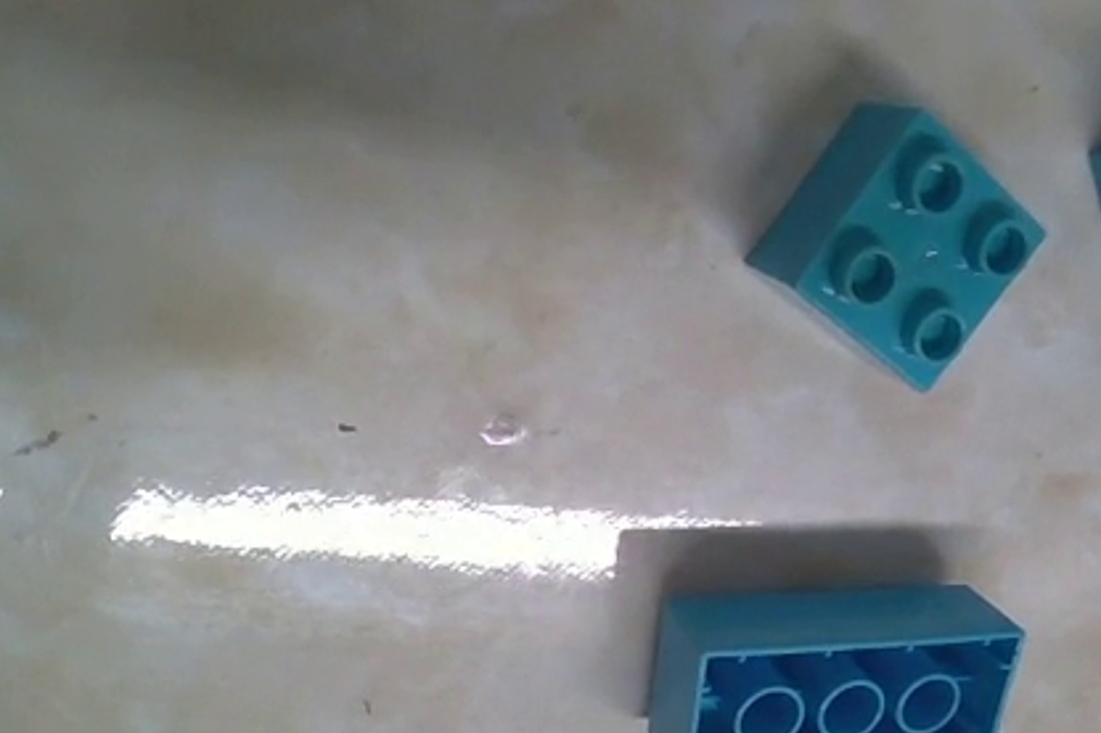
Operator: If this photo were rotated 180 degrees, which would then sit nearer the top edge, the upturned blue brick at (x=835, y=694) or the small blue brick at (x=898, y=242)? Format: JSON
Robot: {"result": "the upturned blue brick"}
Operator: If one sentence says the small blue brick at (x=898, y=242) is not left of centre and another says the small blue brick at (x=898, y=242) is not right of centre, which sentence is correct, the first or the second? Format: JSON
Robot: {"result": "the first"}
